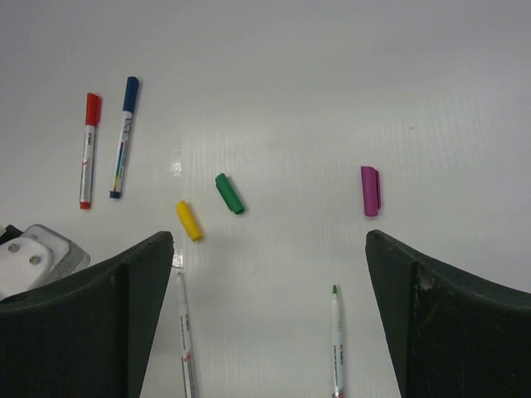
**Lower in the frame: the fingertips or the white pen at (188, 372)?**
The white pen at (188, 372).

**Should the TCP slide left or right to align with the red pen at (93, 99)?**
Left.

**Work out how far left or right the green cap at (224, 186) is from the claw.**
Left: 0.043 meters.

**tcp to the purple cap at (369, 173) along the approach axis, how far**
Roughly 0.107 meters.

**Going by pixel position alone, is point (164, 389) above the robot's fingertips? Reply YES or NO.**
NO.

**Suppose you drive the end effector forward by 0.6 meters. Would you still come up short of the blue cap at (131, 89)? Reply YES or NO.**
NO.

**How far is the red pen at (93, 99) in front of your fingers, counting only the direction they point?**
Roughly 0.258 meters.

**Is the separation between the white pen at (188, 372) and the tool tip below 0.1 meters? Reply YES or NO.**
NO.

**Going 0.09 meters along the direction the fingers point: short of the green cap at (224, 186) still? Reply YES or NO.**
YES.

